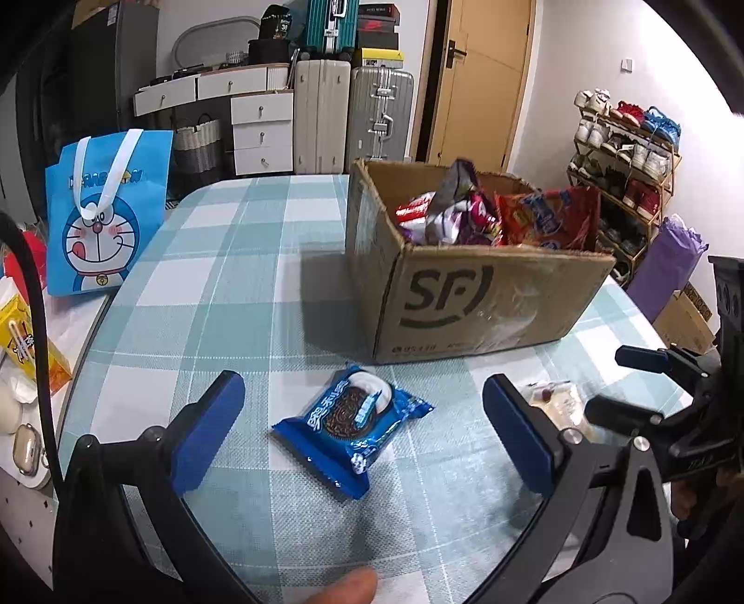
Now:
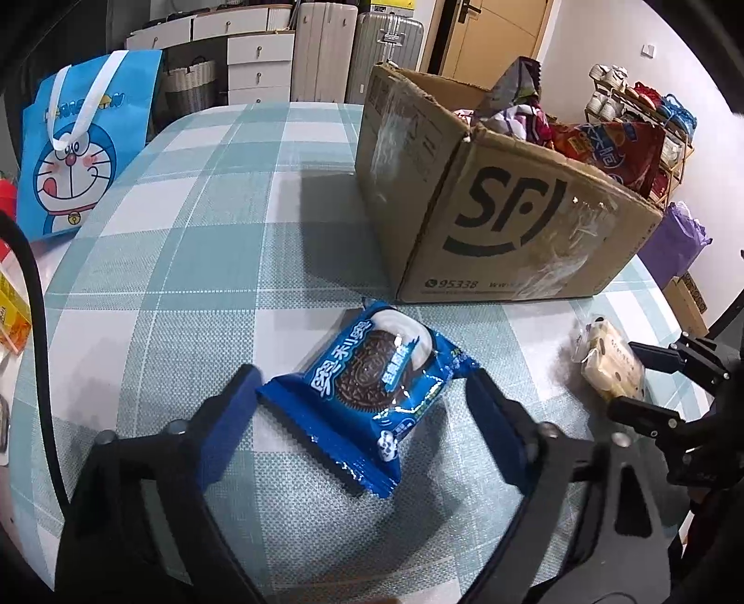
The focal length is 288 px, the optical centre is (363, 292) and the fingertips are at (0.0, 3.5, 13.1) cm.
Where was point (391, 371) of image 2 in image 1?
[361, 413]
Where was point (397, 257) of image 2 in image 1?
[370, 332]
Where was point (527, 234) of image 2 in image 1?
[468, 307]
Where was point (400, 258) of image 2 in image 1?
[371, 333]
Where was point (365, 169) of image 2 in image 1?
[351, 253]
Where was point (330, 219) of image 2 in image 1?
[324, 297]
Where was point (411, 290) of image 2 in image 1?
[383, 355]
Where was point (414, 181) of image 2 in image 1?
[375, 279]
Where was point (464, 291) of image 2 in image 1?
[426, 352]
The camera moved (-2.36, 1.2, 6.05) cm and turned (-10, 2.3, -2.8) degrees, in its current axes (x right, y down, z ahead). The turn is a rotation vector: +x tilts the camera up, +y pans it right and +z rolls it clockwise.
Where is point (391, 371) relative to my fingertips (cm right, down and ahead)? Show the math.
Match in image 1: (361, 413)
Lens distortion: small
With the camera's turn undone = (361, 413) rotated by (10, -2.3, 2.8) degrees = (345, 357)
Disparity in x = 345 - 391 = -46 px
Pixels from centre = 345 - 363 = -18 px
Depth = (focal length × move right - pixels from centre × move ahead) / disparity = (288 × (-2.36) - (-18) × 6.05) / (-46) = (-679.68 - (-108.9)) / (-46) = -570.78 / (-46) = 12.4 cm
Right of the camera = (x - centre x) × depth / focal length = (391 - 363) × 12.4 / 288 = 1.2 cm
Down from the camera = (y - centre y) × depth / focal length = (371 - 292) × 12.4 / 288 = 3.4 cm
From the fingertips = (right, down, depth) - fingertips = (1.2, 3.4, 12.4) - (0.0, 3.5, 13.1) = (1.2, -0.1, -0.7) cm
Between the fingers? yes
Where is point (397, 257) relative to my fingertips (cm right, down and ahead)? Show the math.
Match in image 1: (370, 332)
Lens distortion: small
With the camera's turn undone = (370, 332) rotated by (10, -2.3, 2.8) degrees = (358, 281)
Disparity in x = 358 - 397 = -39 px
Pixels from centre = 358 - 363 = -5 px
Depth = (focal length × move right - pixels from centre × move ahead) / disparity = (288 × (-2.36) - (-5) × 6.05) / (-39) = (-679.68 - (-30.25)) / (-39) = -649.43 / (-39) = 16.7 cm
Right of the camera = (x - centre x) × depth / focal length = (397 - 363) × 16.7 / 288 = 2.0 cm
Down from the camera = (y - centre y) × depth / focal length = (257 - 292) × 16.7 / 288 = -2.0 cm
From the fingertips = (right, down, depth) - fingertips = (2.0, -2.0, 16.7) - (0.0, 3.5, 13.1) = (2.0, -5.5, 3.6) cm
Between the fingers? no
